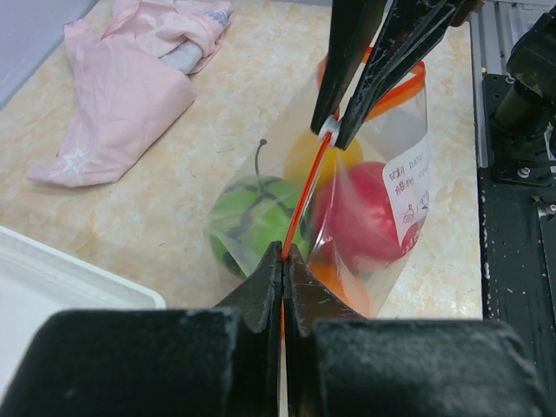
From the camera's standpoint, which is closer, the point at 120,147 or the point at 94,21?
the point at 120,147

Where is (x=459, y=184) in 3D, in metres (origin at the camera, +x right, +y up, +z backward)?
(0.223, 0.031, -0.427)

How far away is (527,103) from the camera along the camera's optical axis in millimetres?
405

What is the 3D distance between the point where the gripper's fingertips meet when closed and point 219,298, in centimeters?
23.9

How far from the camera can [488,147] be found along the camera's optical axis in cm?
44.8

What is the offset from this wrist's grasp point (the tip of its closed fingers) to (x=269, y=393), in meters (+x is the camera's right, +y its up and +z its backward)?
(-0.003, -0.016, 0.084)

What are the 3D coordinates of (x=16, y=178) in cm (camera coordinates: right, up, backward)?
(-36.0, 4.1, -45.4)

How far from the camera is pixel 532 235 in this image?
0.385 metres

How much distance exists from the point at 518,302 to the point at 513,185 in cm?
15.0

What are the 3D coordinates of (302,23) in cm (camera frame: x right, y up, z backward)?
(3.6, 33.5, -60.6)

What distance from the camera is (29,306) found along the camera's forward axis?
0.363 m

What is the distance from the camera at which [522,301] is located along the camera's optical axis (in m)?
0.351

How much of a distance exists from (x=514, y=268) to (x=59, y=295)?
19.69 inches

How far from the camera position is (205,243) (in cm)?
39.8

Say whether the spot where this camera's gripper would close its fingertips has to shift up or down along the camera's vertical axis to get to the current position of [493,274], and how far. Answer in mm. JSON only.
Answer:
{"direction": "down", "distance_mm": 52}

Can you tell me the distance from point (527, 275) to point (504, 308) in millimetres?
49

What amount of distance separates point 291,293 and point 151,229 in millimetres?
355

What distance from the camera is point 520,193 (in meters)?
0.412

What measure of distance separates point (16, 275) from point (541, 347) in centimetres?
56.0

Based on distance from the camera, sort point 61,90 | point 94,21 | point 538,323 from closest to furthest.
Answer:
point 538,323
point 61,90
point 94,21

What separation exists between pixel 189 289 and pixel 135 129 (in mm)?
224

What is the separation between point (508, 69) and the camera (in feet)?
1.277

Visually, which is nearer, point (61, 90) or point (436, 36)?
point (436, 36)

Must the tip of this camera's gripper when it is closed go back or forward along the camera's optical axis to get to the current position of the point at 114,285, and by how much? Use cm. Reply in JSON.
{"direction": "forward", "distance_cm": 16.2}

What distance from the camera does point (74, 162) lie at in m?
0.433

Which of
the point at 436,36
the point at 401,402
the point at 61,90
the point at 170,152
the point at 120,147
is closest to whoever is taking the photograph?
the point at 401,402

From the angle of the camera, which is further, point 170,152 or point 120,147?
point 170,152
